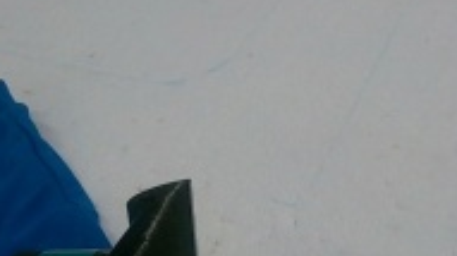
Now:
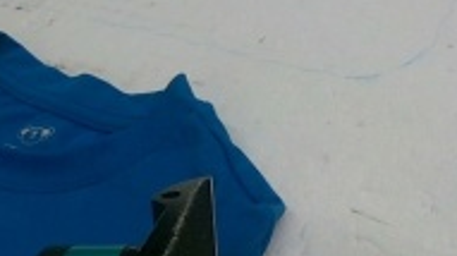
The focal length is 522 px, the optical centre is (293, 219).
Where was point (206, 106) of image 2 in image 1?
[19, 106]
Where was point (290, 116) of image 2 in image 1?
[103, 116]
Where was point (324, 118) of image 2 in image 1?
[131, 117]
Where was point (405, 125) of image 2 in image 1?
[198, 119]
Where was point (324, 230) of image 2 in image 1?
[111, 206]
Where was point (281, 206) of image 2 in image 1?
[74, 188]
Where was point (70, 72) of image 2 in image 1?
out of view
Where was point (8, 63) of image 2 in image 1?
out of view
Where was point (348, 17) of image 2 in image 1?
[170, 34]
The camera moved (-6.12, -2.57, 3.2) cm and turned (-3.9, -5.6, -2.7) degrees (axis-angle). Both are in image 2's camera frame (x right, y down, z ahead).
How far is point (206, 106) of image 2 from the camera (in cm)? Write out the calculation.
In image 1: (19, 106)
Lens distortion: small
Corrected for the turn = (19, 106) rotated by (3.9, 5.6, 2.7) degrees = (83, 63)
Disparity in x = 83 - 206 = -123 px
Pixels from centre = 83 - 293 = -210 px
Depth = (focal length * move right - pixels from centre * move ahead) / disparity = (522 * (-6.12) - (-210) * 3.2) / (-123) = (-3194.64 - (-672)) / (-123) = -2522.64 / (-123) = 20.5 cm
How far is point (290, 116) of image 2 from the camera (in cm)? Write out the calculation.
In image 1: (103, 116)
Lens distortion: small
Corrected for the turn = (103, 116) rotated by (3.9, 5.6, 2.7) degrees = (162, 75)
Disparity in x = 162 - 290 = -128 px
Pixels from centre = 162 - 293 = -131 px
Depth = (focal length * move right - pixels from centre * move ahead) / disparity = (522 * (-6.12) - (-131) * 3.2) / (-128) = (-3194.64 - (-419.2)) / (-128) = -2775.44 / (-128) = 21.7 cm
